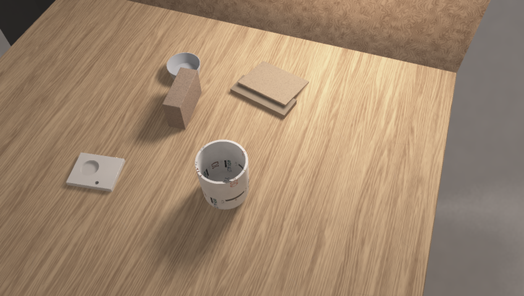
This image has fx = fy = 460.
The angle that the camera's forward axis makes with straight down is 35 degrees.
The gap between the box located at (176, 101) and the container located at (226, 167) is 4.5 inches.
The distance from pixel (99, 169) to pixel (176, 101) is 7.1 inches.
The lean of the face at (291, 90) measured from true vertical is 79 degrees.
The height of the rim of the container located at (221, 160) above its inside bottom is 3.4 inches.
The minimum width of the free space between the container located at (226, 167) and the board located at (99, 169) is 6.1 inches.
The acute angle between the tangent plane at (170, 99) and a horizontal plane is 0 degrees.
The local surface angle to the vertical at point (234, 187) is 1 degree.
